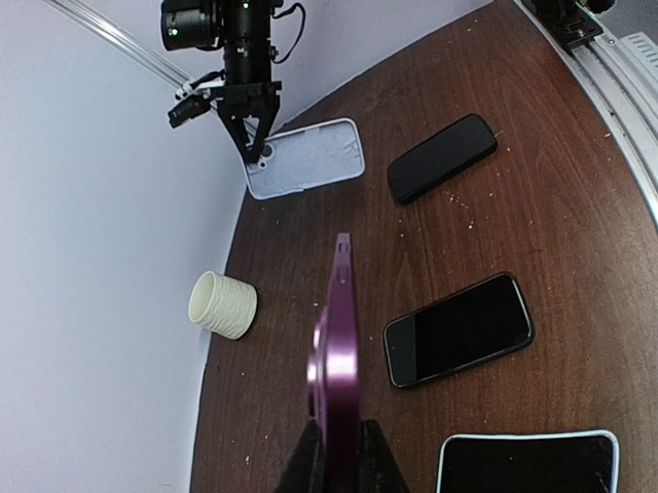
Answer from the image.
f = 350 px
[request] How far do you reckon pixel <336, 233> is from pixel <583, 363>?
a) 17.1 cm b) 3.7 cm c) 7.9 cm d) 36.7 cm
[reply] d
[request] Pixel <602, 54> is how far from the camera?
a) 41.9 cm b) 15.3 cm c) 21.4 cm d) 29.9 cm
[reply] d
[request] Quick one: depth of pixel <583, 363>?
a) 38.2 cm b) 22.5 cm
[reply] b
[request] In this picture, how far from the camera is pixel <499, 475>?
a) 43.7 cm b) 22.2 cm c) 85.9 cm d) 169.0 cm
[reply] b
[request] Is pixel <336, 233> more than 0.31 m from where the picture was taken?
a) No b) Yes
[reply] b
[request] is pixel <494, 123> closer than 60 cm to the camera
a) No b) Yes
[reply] b
